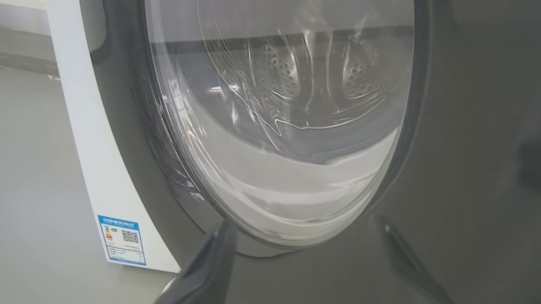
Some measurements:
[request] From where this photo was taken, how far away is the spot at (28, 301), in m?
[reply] 0.556 m
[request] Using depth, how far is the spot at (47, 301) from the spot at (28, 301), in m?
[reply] 0.026 m
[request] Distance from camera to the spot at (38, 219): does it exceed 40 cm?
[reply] yes
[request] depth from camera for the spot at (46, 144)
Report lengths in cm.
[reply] 93.1 cm
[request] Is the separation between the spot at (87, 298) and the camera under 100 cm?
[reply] yes
